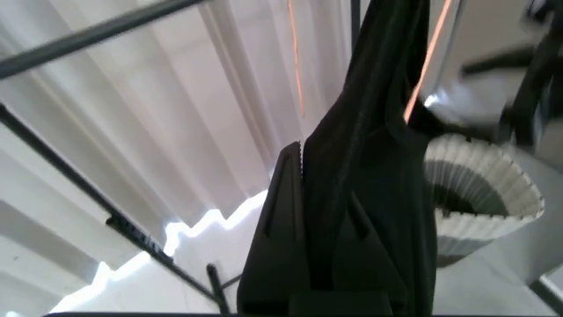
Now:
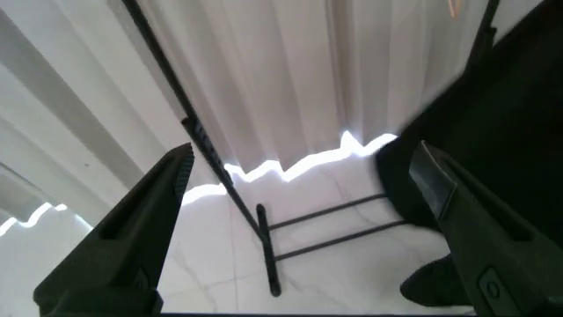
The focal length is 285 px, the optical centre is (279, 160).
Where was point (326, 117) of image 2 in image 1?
[255, 164]
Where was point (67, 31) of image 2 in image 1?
out of view
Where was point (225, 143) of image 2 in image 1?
[164, 207]
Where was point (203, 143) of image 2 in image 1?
[133, 234]
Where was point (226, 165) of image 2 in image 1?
[169, 226]
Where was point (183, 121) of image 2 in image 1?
[107, 222]
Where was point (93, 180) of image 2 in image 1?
[22, 277]
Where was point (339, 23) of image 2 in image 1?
[246, 86]
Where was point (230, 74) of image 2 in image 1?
[153, 145]
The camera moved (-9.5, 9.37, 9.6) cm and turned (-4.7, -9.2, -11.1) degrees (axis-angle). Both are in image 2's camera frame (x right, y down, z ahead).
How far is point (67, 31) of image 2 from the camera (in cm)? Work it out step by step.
In image 1: out of view, so can't triangulate
Depth by eye ≈ 82.1 cm
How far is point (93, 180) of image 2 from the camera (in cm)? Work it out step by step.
In image 1: (22, 277)
Lens distortion: small
With the camera's turn undone = (22, 277) rotated by (4.7, 9.2, 11.1) degrees = (87, 199)
Parallax in y = 199 − 180 = 19 px
Pixels from centre = 199 − 160 = 39 px
Depth = (focal length × move down − pixels from centre × move ahead) / parallax = (285 × 9.37 − 39 × 9.6) / 19 = (2670.45 − 374.4) / 19 = 2296.05 / 19 = 120.8 cm
